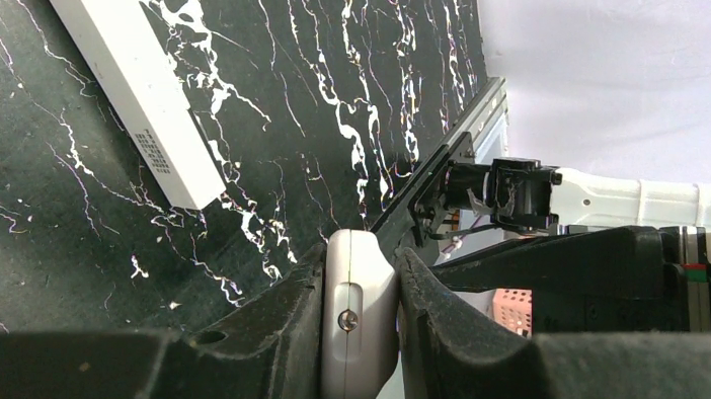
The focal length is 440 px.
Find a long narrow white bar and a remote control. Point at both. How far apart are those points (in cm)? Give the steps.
Long narrow white bar: pixel (120, 63), depth ≈ 19.9 cm
Remote control: pixel (358, 356), depth ≈ 10.8 cm
Difference across the image ≈ 15.0 cm
Depth difference = 19.9 - 10.8 = 9.1 cm
Straight-line distance = √(difference across the image² + depth difference²) = √(15.0² + 9.1²) = 17.5 cm
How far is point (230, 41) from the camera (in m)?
0.283
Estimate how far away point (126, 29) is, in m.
0.199
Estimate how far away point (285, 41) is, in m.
0.324
